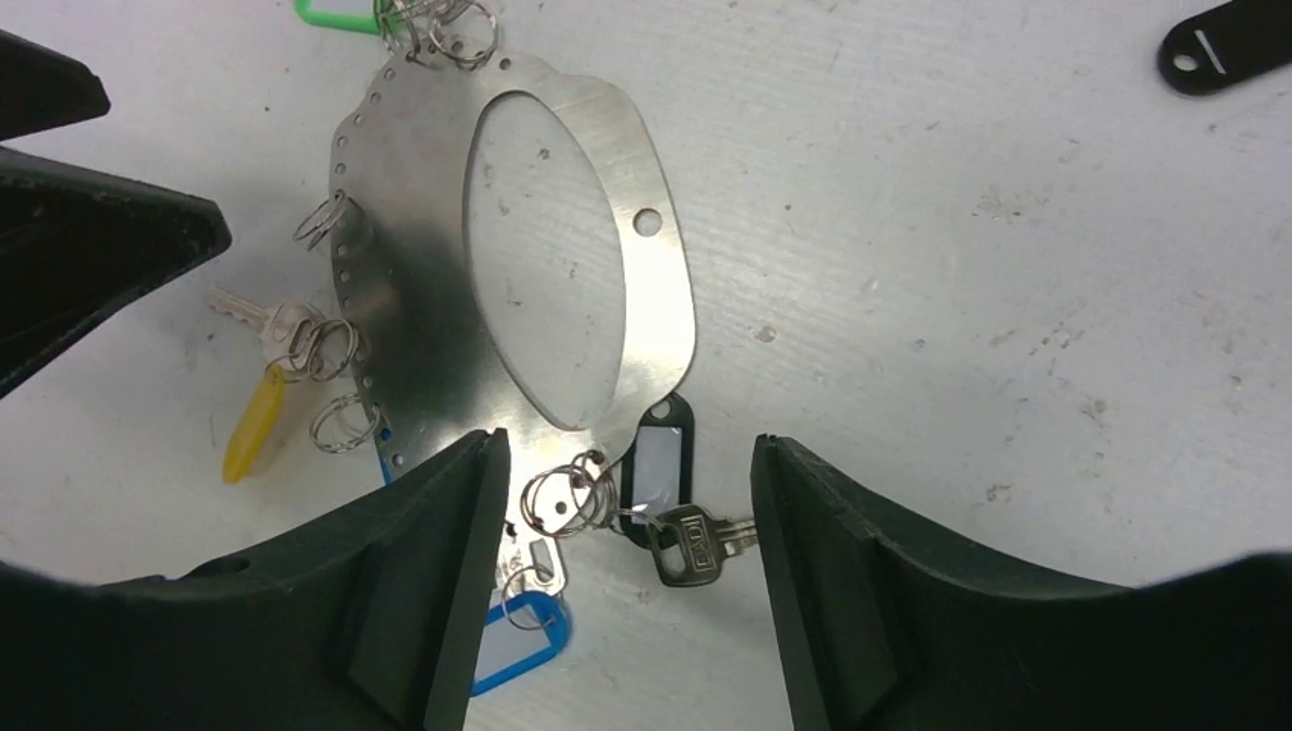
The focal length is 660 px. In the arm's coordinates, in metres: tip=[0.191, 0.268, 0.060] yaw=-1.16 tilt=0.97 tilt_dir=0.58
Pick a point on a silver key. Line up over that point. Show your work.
Silver key: at (715, 539)
Spot straight below the gripper: (672, 437)
Gap right in the picture ≈ 0.012 m
Gap up in the picture ≈ -0.030 m
Picture right, in the arm's axes = (cos(yaw), sin(yaw)) = (cos(-1.16), sin(-1.16)) = (0.399, -0.917)
Picture up, in the arm's axes = (-sin(yaw), cos(yaw)) = (0.917, 0.399)
Move = gap right × picture right + gap up × picture up = 0.012 × (0.399, -0.917) + (-0.030) × (0.917, 0.399) = (-0.023, -0.023) m
New position = tip + move = (0.191, 0.268) + (-0.023, -0.023) = (0.168, 0.245) m
Distance to move = √((-0.023)² + (-0.023)²) = 0.033 m
Lined up to begin with (within 0.02 m)? 0.033 ≥ 0.02, so no
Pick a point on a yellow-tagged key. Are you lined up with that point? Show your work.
Yellow-tagged key: at (258, 419)
Spot straight below the gripper: (672, 437)
Gap right in the picture ≈ -0.148 m
Gap up in the picture ≈ 0.006 m
Picture right, in the arm's axes = (cos(yaw), sin(yaw)) = (cos(-1.16), sin(-1.16)) = (0.399, -0.917)
Picture up, in the arm's axes = (-sin(yaw), cos(yaw)) = (0.917, 0.399)
Move = gap right × picture right + gap up × picture up = -0.148 × (0.399, -0.917) + 0.006 × (0.917, 0.399) = (-0.054, 0.138) m
New position = tip + move = (0.191, 0.268) + (-0.054, 0.138) = (0.137, 0.406) m
Distance to move = √((-0.054)² + 0.138²) = 0.148 m
Lined up (within 0.02 m)? 0.148 ≥ 0.02, so no
